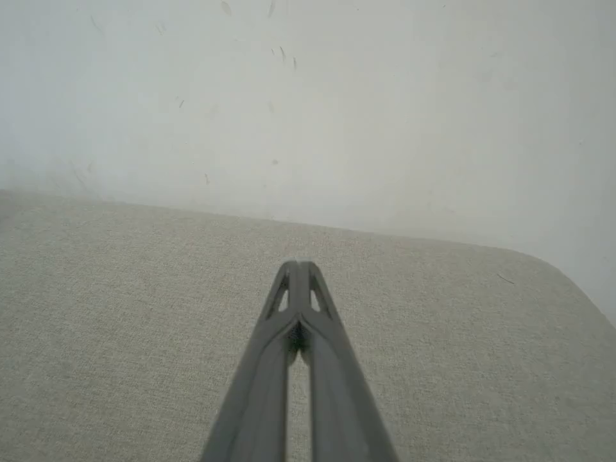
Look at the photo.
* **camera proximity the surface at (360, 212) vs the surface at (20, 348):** the surface at (20, 348)
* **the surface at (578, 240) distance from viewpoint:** 569 mm
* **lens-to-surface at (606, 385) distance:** 274 mm
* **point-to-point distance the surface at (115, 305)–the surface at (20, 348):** 72 mm
